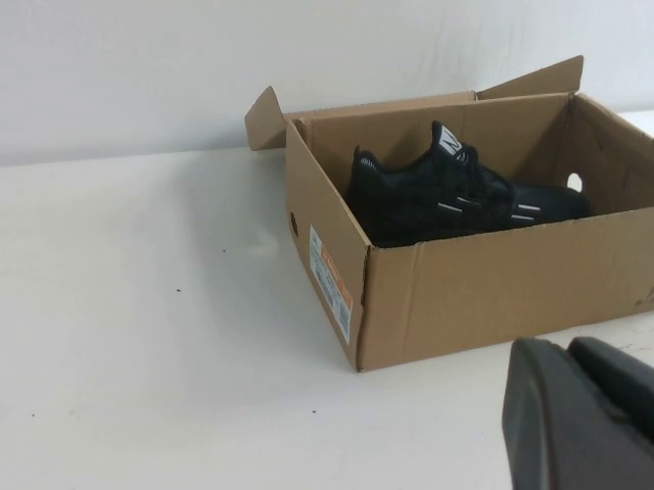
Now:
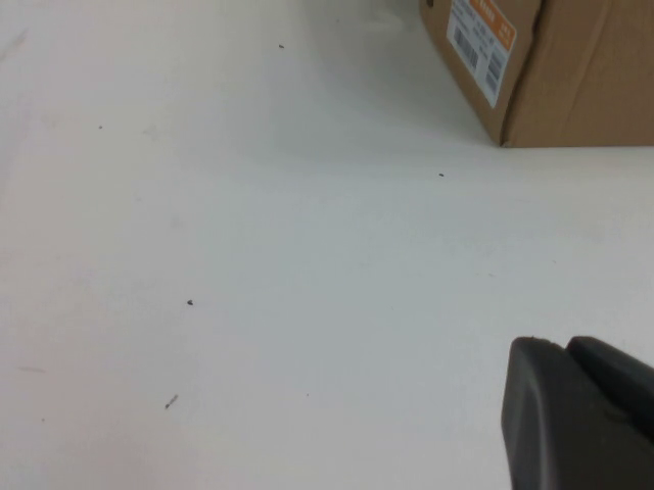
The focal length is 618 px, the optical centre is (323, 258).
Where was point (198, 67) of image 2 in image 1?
[110, 327]
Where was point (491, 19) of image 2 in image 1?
[336, 279]
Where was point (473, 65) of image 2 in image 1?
[331, 303]
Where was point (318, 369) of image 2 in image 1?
out of view
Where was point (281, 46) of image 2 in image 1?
[178, 290]
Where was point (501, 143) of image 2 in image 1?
[358, 370]
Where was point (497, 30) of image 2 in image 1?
[341, 289]
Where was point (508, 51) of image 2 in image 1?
[349, 310]
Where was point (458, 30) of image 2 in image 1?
[317, 270]
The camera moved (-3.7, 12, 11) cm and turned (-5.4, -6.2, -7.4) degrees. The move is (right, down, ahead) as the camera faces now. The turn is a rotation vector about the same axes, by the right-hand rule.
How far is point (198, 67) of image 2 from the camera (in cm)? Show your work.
In image 1: (110, 327)
Lens distortion: small
Without the rotation = (110, 327) rotated by (5.4, 6.2, 7.4) degrees = (180, 245)
Parallax in y = 245 − 67 = 178 px
Pixels from centre = 245 − 258 = -13 px
Depth = (focal length × move down − pixels from centre × move ahead) ÷ parallax = (618 × 12 − (-13) × 11) ÷ 178 = (7416 − (-143)) ÷ 178 = 7559 ÷ 178 = 42.5 cm
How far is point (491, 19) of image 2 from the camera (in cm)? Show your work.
In image 1: (336, 279)
Lens distortion: small
Without the rotation = (336, 279) rotated by (5.4, 6.2, 7.4) degrees = (404, 227)
Parallax in y = 227 − 19 = 208 px
Pixels from centre = 227 − 258 = -31 px
Depth = (focal length × move down − pixels from centre × move ahead) ÷ parallax = (618 × 12 − (-31) × 11) ÷ 208 = (7416 − (-341)) ÷ 208 = 7757 ÷ 208 = 37.3 cm
